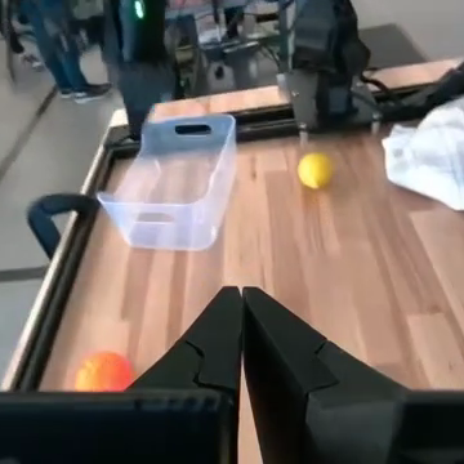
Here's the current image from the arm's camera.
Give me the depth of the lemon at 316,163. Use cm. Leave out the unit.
54
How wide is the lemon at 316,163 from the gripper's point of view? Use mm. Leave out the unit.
43
